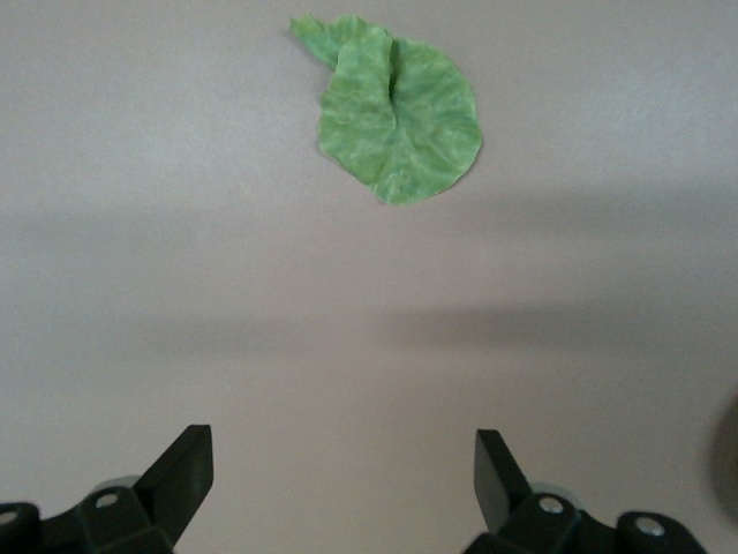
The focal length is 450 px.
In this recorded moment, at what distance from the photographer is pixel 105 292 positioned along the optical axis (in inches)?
14.37

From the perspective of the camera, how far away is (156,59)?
317 millimetres

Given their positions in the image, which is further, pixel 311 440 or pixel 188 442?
pixel 311 440

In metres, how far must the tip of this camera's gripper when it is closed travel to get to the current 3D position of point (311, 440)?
0.235

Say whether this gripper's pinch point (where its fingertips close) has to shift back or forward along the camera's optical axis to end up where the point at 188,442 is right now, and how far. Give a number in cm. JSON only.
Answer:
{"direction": "back", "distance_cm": 2.6}

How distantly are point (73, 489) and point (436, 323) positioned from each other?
37.5 centimetres

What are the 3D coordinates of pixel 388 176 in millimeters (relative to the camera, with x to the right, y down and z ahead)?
(11, -76, 320)

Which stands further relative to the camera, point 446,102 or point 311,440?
point 311,440

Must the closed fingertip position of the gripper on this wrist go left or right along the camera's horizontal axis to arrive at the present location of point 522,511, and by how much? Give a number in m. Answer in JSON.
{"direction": "right", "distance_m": 0.046}

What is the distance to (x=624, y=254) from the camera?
0.326 meters

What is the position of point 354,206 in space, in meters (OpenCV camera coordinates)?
(-0.013, -0.056, 0.333)

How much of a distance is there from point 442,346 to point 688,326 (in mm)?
186

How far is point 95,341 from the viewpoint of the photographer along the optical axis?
37.6 centimetres

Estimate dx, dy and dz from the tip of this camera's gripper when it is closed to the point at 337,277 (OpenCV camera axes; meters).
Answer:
(-0.017, -0.066, 0.182)

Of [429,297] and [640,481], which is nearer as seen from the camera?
[429,297]

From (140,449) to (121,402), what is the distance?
48 mm

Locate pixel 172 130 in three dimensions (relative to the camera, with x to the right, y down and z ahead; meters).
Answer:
(-0.148, -0.112, 0.329)

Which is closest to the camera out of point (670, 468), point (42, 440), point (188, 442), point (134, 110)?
point (188, 442)

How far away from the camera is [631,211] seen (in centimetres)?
31.9

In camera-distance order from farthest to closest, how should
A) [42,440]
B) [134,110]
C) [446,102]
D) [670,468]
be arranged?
[42,440] → [670,468] → [134,110] → [446,102]

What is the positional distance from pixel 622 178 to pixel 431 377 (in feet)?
0.668

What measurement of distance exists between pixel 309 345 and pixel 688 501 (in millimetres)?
343

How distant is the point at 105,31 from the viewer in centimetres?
31.5

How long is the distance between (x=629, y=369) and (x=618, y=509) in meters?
0.129

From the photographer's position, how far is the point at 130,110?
327 millimetres

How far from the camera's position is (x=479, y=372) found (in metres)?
0.357

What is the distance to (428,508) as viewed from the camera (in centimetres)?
39.1
